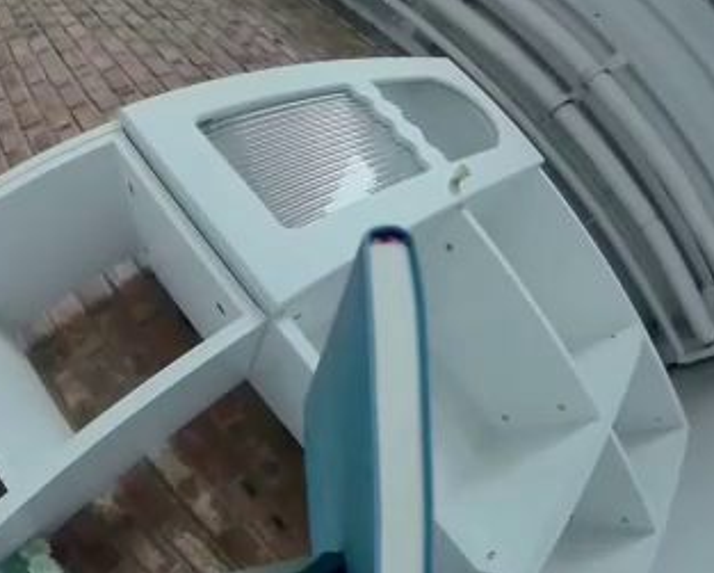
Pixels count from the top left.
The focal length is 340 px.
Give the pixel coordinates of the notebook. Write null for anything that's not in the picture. <386, 473>
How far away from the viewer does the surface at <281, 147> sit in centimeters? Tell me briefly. 40.4 cm or so.
